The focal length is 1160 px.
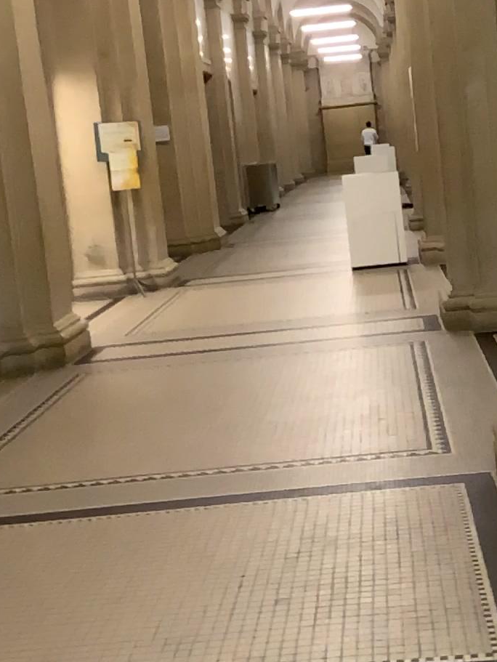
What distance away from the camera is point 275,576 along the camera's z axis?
3971 mm

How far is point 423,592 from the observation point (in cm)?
368

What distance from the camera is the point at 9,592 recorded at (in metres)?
4.16

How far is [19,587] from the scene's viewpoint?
13.8 ft
